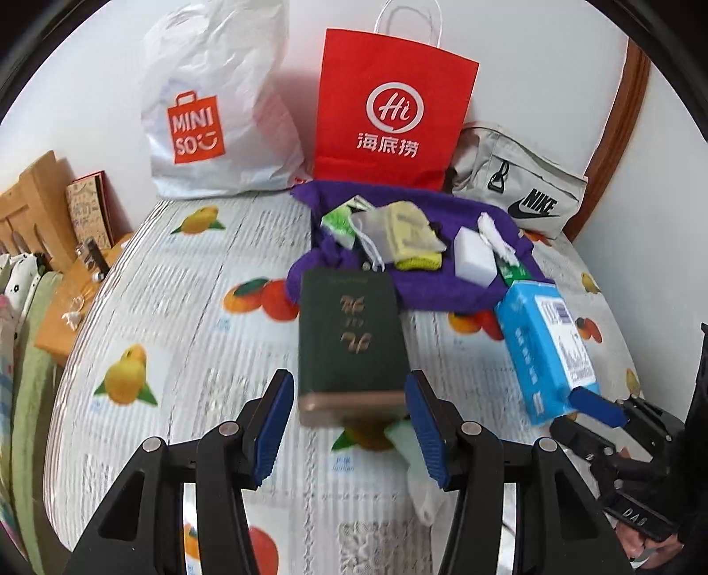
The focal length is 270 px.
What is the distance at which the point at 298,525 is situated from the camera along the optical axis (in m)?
0.152

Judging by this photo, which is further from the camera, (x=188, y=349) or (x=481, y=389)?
(x=481, y=389)

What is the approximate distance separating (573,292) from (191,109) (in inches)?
26.30

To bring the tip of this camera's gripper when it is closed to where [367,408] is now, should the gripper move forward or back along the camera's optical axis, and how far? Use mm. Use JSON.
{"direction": "forward", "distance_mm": 36}

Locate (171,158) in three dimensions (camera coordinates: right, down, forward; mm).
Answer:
(-257, -214, 285)

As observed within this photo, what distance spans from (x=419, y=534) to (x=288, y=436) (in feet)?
0.454

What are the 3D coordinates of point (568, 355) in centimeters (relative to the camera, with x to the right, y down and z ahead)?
(23.0, 5.1, 21.4)

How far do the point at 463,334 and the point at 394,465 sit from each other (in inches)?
6.40

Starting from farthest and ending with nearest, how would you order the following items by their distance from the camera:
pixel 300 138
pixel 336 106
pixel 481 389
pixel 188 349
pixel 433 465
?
pixel 300 138
pixel 336 106
pixel 481 389
pixel 188 349
pixel 433 465

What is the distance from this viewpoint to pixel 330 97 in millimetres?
308

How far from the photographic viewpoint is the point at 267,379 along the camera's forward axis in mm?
224

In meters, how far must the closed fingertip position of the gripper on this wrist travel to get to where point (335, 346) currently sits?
0.055

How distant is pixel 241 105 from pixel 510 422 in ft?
1.536

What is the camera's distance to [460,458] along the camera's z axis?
6.8 cm

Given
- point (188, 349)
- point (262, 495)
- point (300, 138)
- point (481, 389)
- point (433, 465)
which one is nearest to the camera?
point (433, 465)

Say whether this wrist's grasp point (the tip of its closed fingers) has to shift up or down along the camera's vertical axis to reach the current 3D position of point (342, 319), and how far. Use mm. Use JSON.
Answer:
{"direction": "up", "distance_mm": 26}

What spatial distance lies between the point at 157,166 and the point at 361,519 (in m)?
0.509

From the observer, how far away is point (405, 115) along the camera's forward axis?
327 mm

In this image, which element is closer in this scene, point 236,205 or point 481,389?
point 481,389

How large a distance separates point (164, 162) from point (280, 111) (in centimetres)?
18.6

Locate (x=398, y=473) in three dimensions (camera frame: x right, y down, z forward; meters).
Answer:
(0.039, 0.135, 0.190)

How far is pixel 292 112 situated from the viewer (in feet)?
1.304

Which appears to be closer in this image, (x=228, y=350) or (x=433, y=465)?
(x=433, y=465)

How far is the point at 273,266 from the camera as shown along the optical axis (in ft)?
0.985

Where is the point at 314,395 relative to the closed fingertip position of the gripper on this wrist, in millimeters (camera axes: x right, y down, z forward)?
(-22, 20, 32)

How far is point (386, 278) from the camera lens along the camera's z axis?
0.231 meters

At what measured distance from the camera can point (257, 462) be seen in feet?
0.222
